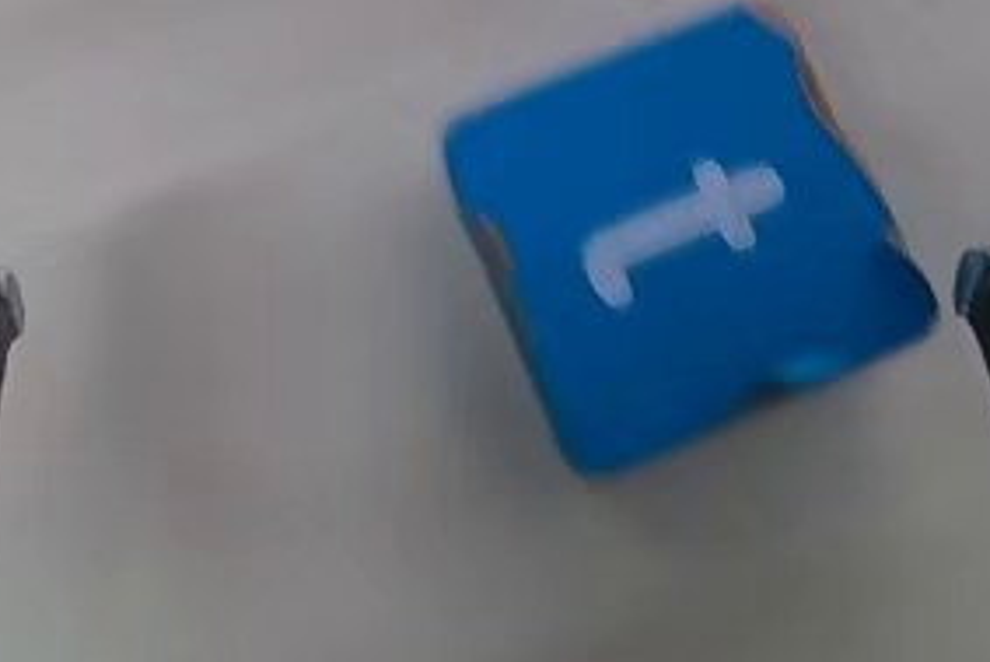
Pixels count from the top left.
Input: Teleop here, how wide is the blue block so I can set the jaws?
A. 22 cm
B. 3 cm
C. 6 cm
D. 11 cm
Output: B
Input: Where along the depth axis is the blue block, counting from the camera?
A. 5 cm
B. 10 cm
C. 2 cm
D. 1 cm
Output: B
